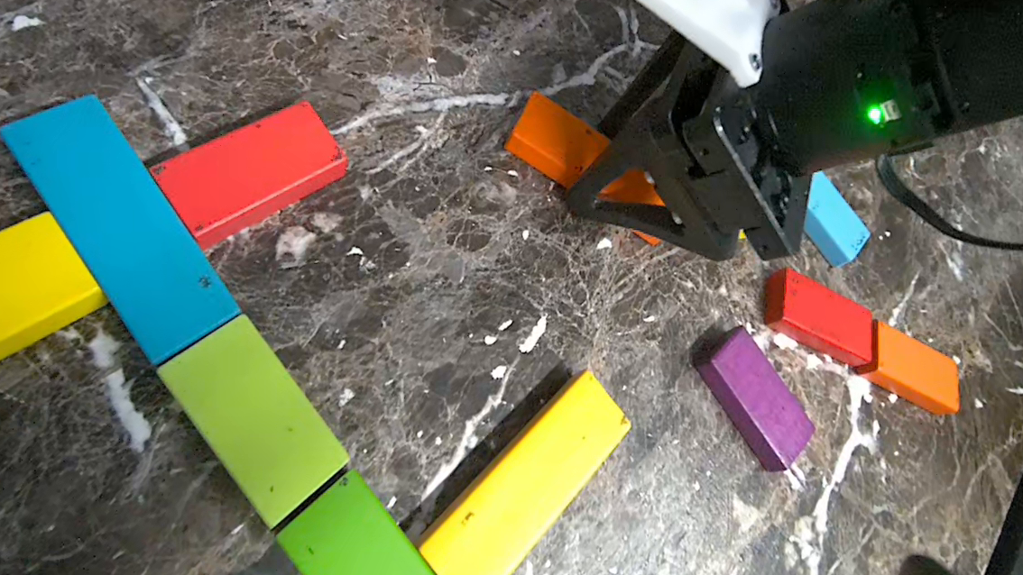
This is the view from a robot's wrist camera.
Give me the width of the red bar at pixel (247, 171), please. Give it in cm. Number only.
3.3
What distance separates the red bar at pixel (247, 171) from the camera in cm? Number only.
22.5
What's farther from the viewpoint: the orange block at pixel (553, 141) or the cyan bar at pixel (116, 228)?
orange block
